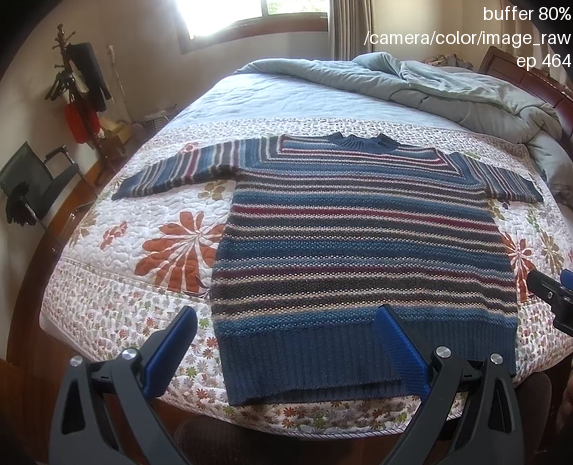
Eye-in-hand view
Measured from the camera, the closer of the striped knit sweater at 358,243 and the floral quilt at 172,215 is the striped knit sweater.
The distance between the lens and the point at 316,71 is 91 centimeters.
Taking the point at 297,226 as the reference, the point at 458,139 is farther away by 19 centimeters.
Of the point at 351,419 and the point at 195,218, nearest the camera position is the point at 351,419.
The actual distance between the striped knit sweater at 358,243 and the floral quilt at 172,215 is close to 33 centimeters.
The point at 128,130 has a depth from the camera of 167 centimeters.
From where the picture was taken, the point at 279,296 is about 26 centimeters away.
